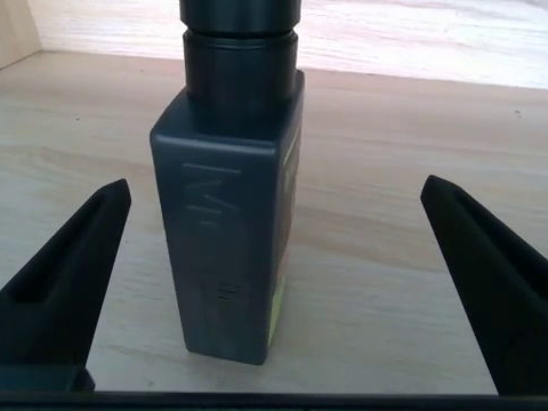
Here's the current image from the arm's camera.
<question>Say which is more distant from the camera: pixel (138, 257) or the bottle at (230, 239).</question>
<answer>Pixel (138, 257).</answer>
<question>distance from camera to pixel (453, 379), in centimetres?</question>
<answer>15.1 centimetres.</answer>
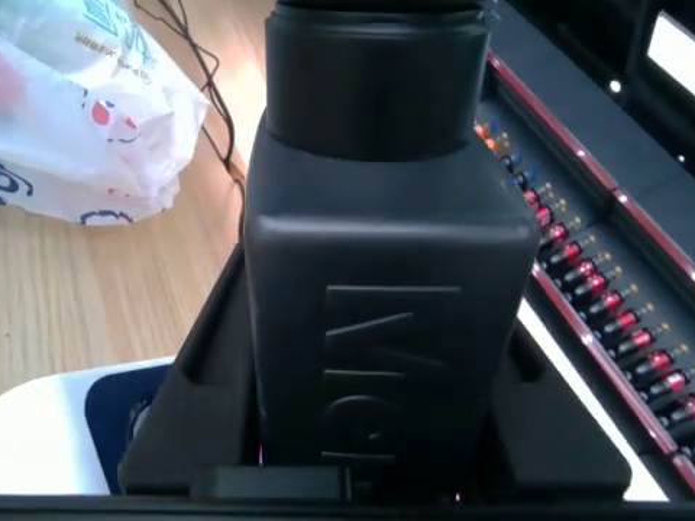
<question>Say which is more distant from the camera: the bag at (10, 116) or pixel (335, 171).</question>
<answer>The bag at (10, 116).</answer>
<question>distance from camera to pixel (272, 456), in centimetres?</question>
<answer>7.5 centimetres.</answer>
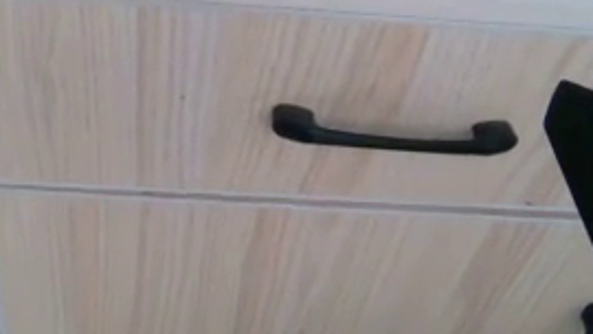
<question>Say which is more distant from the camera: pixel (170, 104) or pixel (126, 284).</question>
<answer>Pixel (126, 284).</answer>
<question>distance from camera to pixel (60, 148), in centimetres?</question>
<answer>43.0 centimetres.</answer>
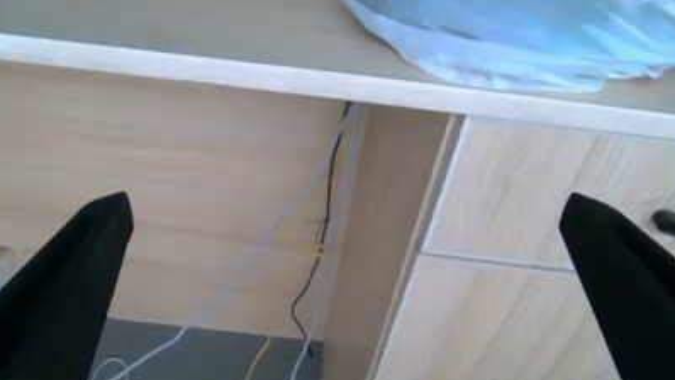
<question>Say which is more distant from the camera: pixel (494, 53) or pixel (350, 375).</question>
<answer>Pixel (350, 375).</answer>
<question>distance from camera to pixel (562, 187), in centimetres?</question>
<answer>46.8 centimetres.</answer>
